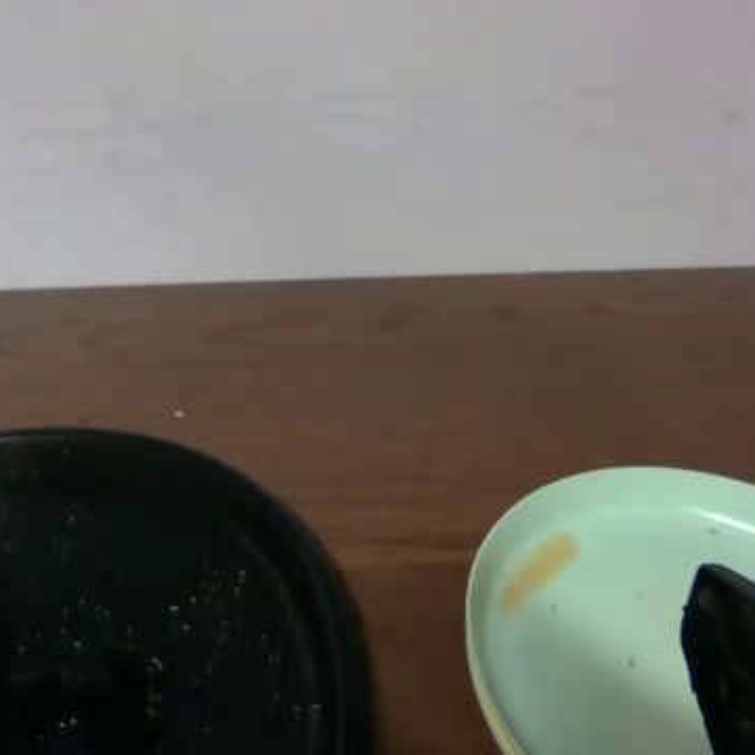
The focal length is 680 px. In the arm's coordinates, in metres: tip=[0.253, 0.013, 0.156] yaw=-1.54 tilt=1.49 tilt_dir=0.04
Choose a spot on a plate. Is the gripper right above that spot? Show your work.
Plate: at (594, 552)
Spot straight below the gripper: below the picture
Offset right in the picture: about 0.099 m
Offset up in the picture: about 0.160 m
Picture right, in the arm's axes = (cos(yaw), sin(yaw)) = (cos(-1.54), sin(-1.54)) = (0.031, -1.000)
Picture up, in the arm's axes = (-sin(yaw), cos(yaw)) = (1.000, 0.031)
Move = offset right * picture right + offset up * picture up = 0.099 * (0.031, -1.000) + 0.160 * (1.000, 0.031) = (0.163, -0.094) m
Target = tip + move = (0.253, 0.013) + (0.163, -0.094) = (0.416, -0.081) m
Distance to move = sqrt(0.163^2 + (-0.094)^2) = 0.188 m
Lined up (within 0.02 m)? 0.188 >= 0.02, so no
